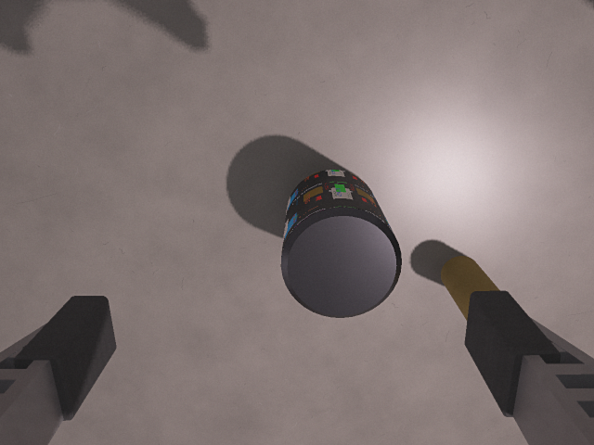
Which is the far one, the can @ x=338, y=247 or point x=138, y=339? point x=138, y=339
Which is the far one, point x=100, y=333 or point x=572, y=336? point x=572, y=336
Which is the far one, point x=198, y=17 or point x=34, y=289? point x=34, y=289
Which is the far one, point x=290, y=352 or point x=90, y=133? point x=290, y=352
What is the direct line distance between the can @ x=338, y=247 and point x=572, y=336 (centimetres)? about 27.9 centimetres
